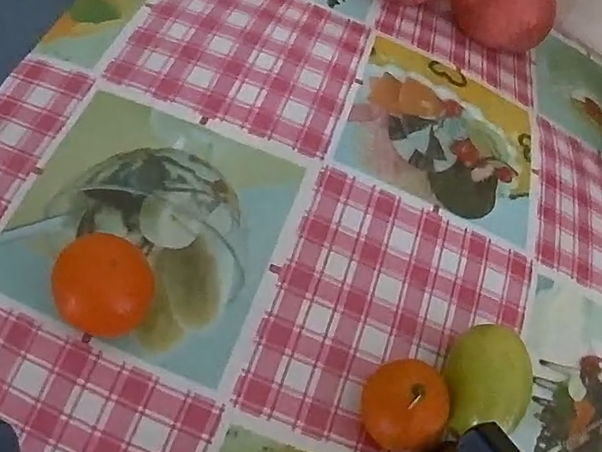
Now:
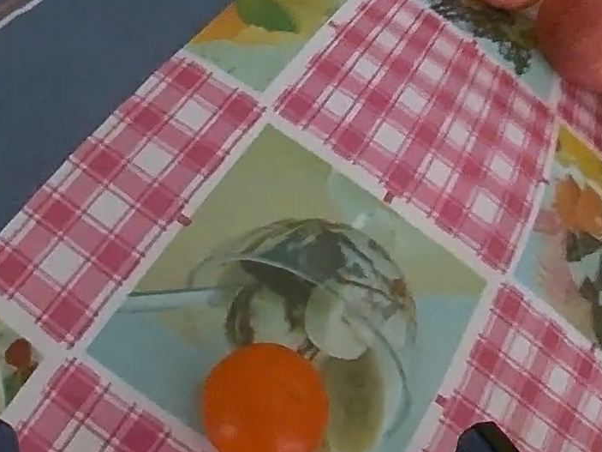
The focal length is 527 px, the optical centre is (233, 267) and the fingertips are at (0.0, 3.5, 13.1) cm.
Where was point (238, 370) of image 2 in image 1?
[71, 255]
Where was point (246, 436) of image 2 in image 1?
[85, 305]
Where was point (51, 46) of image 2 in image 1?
out of view
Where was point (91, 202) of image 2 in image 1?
out of view
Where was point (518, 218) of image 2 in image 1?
[331, 113]
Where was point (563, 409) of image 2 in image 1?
[414, 265]
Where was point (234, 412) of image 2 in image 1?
[73, 287]
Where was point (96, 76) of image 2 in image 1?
out of view
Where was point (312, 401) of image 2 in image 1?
[131, 265]
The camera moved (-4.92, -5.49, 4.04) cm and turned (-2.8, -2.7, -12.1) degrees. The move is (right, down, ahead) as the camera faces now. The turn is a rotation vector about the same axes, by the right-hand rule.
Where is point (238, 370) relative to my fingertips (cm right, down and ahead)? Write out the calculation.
In image 1: (71, 255)
Lens distortion: small
With the camera's turn undone = (71, 255) rotated by (2.8, 2.7, 12.1) degrees = (106, 199)
Shift in y = 199 - 370 = -171 px
Pixels from centre = 199 - 267 = -68 px
Depth = (focal length * move down - pixels from centre * move ahead) / shift = (527 * (-5.49) - (-68) * 4.04) / (-171) = (-2893.23 - (-274.72)) / (-171) = -2618.51 / (-171) = 15.3 cm
Right of the camera = (x - centre x) * depth / focal length = (238 - 233) * 15.3 / 527 = 0.1 cm
Down from the camera = (y - centre y) * depth / focal length = (370 - 267) * 15.3 / 527 = 3.0 cm
Offset = (right, down, depth) - fingertips = (0.1, 3.0, 15.3) - (0.0, 3.5, 13.1) = (0.1, -0.5, 2.2) cm
Between the fingers? no
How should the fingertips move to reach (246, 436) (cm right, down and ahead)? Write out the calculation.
In image 1: (85, 305)
Lens distortion: small
With the camera's turn undone = (85, 305) rotated by (2.8, 2.7, 12.1) degrees = (110, 250)
Shift in y = 250 - 436 = -186 px
Pixels from centre = 250 - 267 = -17 px
Depth = (focal length * move down - pixels from centre * move ahead) / shift = (527 * (-5.49) - (-17) * 4.04) / (-186) = (-2893.23 - (-68.68)) / (-186) = -2824.55 / (-186) = 15.2 cm
Right of the camera = (x - centre x) * depth / focal length = (246 - 233) * 15.2 / 527 = 0.4 cm
Down from the camera = (y - centre y) * depth / focal length = (436 - 267) * 15.2 / 527 = 4.9 cm
Offset = (right, down, depth) - fingertips = (0.4, 4.9, 15.2) - (0.0, 3.5, 13.1) = (0.4, 1.4, 2.1) cm
Between the fingers? no
